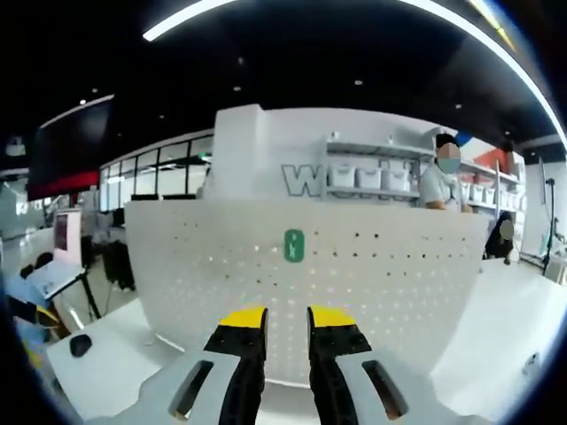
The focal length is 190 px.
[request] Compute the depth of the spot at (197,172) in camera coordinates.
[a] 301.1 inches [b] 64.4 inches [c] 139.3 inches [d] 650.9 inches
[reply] [c] 139.3 inches
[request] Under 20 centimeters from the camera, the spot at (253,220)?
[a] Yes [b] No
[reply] [b] No
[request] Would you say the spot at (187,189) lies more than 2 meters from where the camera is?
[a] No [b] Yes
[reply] [b] Yes
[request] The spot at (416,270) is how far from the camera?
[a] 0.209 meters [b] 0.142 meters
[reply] [a] 0.209 meters
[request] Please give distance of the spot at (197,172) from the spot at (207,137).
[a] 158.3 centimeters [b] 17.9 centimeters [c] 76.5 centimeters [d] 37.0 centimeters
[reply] [c] 76.5 centimeters
